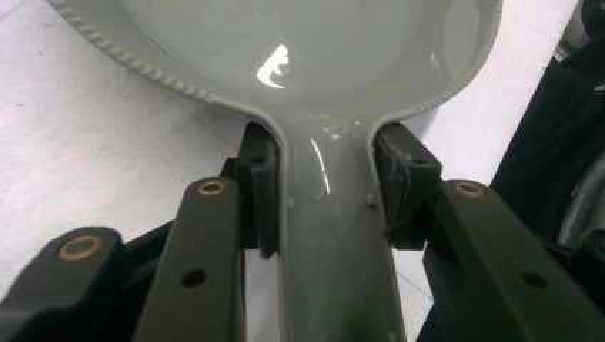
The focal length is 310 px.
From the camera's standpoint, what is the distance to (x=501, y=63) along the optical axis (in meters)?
0.17

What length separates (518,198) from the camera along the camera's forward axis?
0.877 ft

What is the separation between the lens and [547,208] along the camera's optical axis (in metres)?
0.25

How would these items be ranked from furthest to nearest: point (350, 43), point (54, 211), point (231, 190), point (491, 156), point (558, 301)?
1. point (491, 156)
2. point (350, 43)
3. point (54, 211)
4. point (231, 190)
5. point (558, 301)

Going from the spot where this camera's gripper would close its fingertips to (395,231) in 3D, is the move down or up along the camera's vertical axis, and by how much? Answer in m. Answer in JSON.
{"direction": "down", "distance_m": 0.020}

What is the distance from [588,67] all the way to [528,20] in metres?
0.25

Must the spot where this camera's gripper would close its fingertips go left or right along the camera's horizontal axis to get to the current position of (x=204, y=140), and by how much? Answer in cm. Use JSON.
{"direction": "left", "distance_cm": 4.3}

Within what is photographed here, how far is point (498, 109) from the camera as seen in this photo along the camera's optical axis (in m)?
0.17

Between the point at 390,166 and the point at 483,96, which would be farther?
the point at 483,96

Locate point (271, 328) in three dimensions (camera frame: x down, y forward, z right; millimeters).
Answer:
(59, 115, -12)

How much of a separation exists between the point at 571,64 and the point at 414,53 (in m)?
0.36

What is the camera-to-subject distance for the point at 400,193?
76 mm

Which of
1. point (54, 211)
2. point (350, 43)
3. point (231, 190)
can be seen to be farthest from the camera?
point (350, 43)

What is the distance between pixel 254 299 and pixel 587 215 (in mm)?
260

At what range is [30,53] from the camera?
11.0 centimetres

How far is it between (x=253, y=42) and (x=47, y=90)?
0.247 ft

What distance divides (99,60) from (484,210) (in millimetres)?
137

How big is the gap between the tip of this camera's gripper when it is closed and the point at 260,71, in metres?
0.04

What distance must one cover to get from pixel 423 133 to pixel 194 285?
0.423ft

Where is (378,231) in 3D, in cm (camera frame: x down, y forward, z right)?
(1.6, 8.3, 2.0)

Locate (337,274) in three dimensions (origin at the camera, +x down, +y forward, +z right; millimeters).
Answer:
(26, 79, 9)

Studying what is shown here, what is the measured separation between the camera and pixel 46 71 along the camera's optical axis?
11.0 centimetres

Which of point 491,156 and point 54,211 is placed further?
point 491,156

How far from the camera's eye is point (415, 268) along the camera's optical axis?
0.440 ft

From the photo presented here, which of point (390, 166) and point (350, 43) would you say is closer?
point (390, 166)

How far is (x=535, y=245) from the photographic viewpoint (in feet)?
0.19

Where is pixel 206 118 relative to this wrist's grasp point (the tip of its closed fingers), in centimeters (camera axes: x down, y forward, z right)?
(-1.6, 1.6, -4.3)
